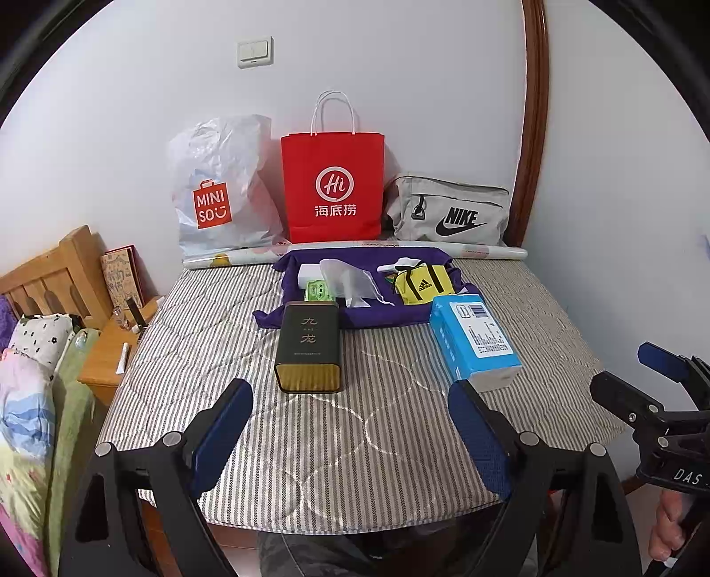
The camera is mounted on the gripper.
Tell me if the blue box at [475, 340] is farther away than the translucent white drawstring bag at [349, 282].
nope
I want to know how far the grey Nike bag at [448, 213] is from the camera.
approximately 607 mm
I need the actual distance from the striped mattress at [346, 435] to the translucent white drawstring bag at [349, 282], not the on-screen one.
approximately 270 mm
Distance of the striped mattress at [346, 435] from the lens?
approximately 302 mm
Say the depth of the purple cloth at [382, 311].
approximately 428 mm
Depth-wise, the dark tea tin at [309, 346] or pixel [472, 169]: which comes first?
the dark tea tin at [309, 346]
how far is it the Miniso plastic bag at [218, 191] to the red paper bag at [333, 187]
approximately 255 mm
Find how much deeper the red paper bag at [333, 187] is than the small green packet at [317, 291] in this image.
approximately 111 mm
